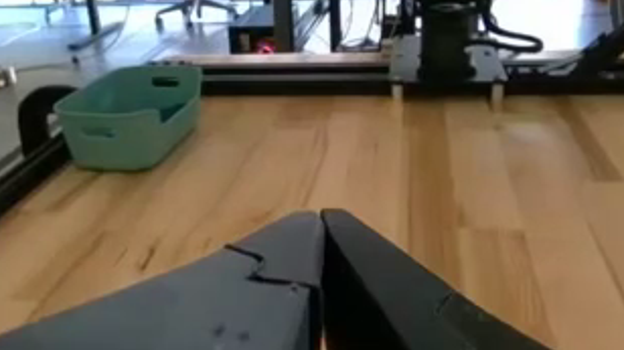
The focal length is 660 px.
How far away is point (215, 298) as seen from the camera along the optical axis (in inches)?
2.71

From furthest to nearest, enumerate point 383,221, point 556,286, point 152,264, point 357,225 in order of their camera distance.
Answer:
point 383,221
point 152,264
point 556,286
point 357,225

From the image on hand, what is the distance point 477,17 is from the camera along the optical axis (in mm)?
733

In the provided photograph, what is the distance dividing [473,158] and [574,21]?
3.030m

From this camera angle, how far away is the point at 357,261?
0.280 feet

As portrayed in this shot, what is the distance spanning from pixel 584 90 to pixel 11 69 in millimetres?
4016

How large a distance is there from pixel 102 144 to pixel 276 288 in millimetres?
535

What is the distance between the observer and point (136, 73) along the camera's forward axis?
704 mm

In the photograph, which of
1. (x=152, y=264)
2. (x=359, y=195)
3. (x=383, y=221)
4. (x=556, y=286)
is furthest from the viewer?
(x=359, y=195)

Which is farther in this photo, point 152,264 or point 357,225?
point 152,264

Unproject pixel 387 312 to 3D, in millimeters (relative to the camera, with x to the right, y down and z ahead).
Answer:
(8, 14, 71)

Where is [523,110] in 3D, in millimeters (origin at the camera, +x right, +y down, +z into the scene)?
(216, -68, 691)

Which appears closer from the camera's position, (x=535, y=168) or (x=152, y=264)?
(x=152, y=264)

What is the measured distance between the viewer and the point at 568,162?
574 millimetres

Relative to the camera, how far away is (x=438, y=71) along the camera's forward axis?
2.411ft

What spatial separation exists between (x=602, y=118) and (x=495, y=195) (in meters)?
0.210

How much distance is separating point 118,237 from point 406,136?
294 millimetres

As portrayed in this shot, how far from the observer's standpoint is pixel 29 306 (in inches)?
16.19

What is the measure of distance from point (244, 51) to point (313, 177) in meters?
2.441

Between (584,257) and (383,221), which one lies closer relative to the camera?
(584,257)

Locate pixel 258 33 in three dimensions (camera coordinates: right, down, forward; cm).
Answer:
(-23.9, -62.5, 284.6)

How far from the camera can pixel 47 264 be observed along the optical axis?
45.5 centimetres

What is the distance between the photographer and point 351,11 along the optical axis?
339.2 centimetres
